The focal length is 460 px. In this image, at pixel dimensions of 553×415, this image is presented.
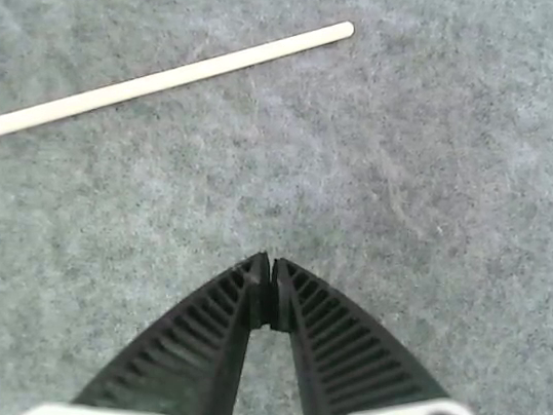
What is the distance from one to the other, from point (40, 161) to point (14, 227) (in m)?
0.022

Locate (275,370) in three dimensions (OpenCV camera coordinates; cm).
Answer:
(0.0, 5.3, 15.5)

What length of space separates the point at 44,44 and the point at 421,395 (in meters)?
0.155

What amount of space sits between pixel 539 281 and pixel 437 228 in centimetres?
4.6

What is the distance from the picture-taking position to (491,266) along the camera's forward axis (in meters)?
0.174

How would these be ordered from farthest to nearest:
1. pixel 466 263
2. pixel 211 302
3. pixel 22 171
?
pixel 466 263 > pixel 22 171 > pixel 211 302

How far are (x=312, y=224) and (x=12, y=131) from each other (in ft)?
0.336

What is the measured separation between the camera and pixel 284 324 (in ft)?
0.387

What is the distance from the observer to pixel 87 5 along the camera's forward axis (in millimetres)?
162

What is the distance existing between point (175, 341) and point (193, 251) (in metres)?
0.061

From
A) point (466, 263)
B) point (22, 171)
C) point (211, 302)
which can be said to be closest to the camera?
point (211, 302)

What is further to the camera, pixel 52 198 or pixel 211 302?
pixel 52 198

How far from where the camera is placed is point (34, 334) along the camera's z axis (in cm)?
14.6

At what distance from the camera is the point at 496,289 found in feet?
0.569

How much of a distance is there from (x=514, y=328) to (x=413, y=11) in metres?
0.128

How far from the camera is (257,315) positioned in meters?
0.118

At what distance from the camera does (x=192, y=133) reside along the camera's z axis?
0.162m

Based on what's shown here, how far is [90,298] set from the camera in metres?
0.150

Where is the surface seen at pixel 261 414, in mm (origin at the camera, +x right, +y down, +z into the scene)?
(-5, 66, 152)

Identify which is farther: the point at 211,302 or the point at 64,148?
the point at 64,148

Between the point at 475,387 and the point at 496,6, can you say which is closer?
the point at 475,387

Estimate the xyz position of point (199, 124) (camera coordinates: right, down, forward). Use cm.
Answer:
(-2.7, -2.9, 16.3)

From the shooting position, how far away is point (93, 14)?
0.162m
